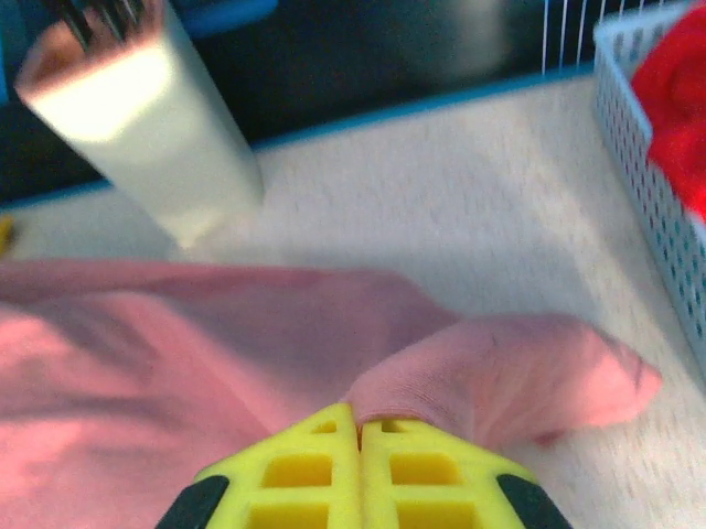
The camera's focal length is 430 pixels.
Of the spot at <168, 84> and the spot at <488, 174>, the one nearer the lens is the spot at <168, 84>.
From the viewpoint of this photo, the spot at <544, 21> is forty-five centimetres away.
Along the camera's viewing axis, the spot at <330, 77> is fifty-one centimetres out.
